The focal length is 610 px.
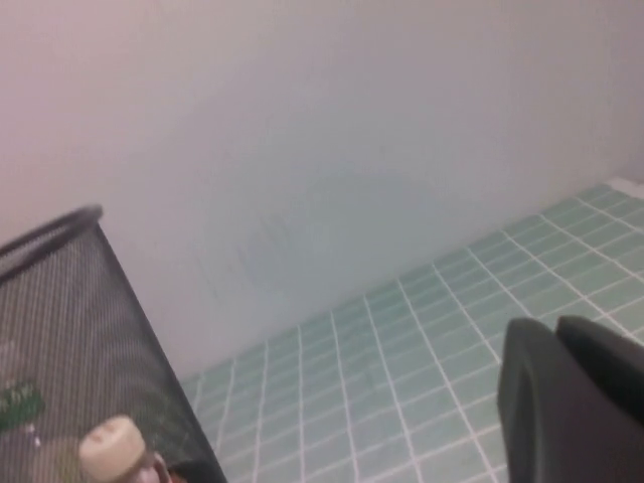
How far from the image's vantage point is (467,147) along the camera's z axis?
732 millimetres

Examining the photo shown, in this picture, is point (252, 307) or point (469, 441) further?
point (252, 307)

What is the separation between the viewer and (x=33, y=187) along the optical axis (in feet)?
2.332

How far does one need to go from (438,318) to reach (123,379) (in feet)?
1.105

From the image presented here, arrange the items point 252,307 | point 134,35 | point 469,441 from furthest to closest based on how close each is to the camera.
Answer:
1. point 252,307
2. point 134,35
3. point 469,441

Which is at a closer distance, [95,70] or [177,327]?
[95,70]

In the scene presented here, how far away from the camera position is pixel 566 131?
2.413ft

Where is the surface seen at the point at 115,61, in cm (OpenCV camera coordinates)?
(-22.3, -21.1, 67.2)

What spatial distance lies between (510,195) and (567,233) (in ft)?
0.280

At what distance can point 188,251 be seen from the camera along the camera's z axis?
2.473ft

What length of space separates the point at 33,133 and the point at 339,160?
347mm

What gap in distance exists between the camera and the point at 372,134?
71.8 centimetres

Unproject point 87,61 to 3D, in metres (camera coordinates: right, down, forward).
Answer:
(-0.253, -0.210, 0.670)

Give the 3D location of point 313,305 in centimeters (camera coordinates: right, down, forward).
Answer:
(-0.8, 6.6, 78.8)

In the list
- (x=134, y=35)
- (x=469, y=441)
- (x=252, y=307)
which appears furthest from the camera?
(x=252, y=307)

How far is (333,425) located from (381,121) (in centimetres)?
35.1

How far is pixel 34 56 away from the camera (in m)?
0.666

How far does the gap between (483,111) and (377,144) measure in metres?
0.129

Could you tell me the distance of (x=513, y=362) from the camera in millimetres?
108

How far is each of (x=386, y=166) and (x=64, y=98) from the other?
0.372m

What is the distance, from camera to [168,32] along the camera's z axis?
26.21 inches

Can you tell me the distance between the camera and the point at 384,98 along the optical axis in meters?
0.706

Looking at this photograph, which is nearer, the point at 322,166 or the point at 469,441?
the point at 469,441
